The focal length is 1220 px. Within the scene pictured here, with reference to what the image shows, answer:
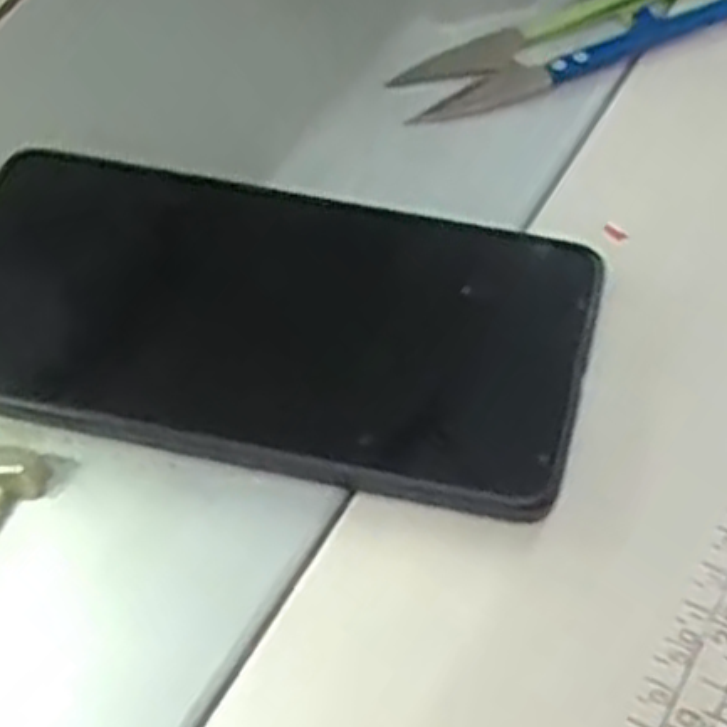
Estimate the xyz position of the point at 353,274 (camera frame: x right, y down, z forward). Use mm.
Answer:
(-2, -22, 312)

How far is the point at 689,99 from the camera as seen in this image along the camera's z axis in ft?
1.114

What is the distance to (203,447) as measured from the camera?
0.291 m

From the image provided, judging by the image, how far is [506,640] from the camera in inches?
10.48

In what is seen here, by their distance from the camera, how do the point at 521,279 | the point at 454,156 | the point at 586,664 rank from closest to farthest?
the point at 586,664
the point at 521,279
the point at 454,156

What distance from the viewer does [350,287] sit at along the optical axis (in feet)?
1.021

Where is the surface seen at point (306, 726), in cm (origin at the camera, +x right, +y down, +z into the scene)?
(-1.2, 7.8, 26.2)

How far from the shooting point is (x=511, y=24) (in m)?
0.361

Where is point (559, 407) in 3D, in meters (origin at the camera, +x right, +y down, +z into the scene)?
(0.047, 0.011, 0.293)

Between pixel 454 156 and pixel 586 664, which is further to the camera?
pixel 454 156

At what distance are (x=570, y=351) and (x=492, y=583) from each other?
0.205 ft

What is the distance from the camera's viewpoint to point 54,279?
0.318 m

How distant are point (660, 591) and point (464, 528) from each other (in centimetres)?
4.7

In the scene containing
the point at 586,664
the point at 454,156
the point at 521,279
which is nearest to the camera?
the point at 586,664

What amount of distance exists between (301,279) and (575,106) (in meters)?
0.094

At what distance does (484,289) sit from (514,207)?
2.9 cm

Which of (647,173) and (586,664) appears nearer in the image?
(586,664)

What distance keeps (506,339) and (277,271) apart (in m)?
0.061

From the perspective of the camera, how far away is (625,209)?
324 mm

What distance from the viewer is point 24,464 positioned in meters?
0.293

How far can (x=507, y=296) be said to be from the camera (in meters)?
0.303

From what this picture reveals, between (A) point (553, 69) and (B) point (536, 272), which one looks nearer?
(B) point (536, 272)

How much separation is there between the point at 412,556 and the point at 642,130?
13.6 centimetres
